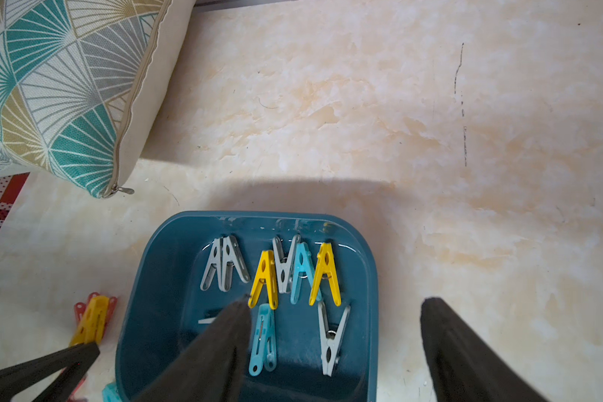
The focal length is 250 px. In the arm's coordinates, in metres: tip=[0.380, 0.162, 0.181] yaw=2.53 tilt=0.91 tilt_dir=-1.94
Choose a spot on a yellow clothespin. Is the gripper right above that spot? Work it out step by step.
Yellow clothespin: at (266, 277)
Where the gripper would land: (382, 305)
Gap right in the picture ~ -0.120 m
Gap up in the picture ~ 0.022 m
Picture right, in the arm's axes = (cos(yaw), sin(yaw)) = (cos(2.53), sin(2.53)) = (-0.819, 0.574)
Picture up, in the arm's axes = (-sin(yaw), cos(yaw)) = (-0.574, -0.819)
Move = gap right * picture right + gap up * picture up = -0.120 * (-0.819, 0.574) + 0.022 * (-0.574, -0.819) = (0.086, -0.087) m
New position = tip + move = (0.380, 0.162) + (0.086, -0.087) = (0.466, 0.075) m
Length of the move = sqrt(0.086**2 + (-0.087)**2) = 0.122 m
Lined up (within 0.02 m)? 0.122 >= 0.02, so no
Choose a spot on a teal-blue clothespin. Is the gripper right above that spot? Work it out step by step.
Teal-blue clothespin: at (263, 357)
Where the gripper would land: (382, 305)
Gap right in the picture ~ -0.119 m
Gap up in the picture ~ -0.047 m
Picture right, in the arm's axes = (cos(yaw), sin(yaw)) = (cos(2.53), sin(2.53)) = (-0.819, 0.574)
Picture up, in the arm's axes = (-sin(yaw), cos(yaw)) = (-0.574, -0.819)
Move = gap right * picture right + gap up * picture up = -0.119 * (-0.819, 0.574) + (-0.047) * (-0.574, -0.819) = (0.124, -0.030) m
New position = tip + move = (0.380, 0.162) + (0.124, -0.030) = (0.504, 0.132) m
Length of the move = sqrt(0.124**2 + (-0.030)**2) = 0.128 m
Lined up (within 0.02 m)? 0.128 >= 0.02, so no
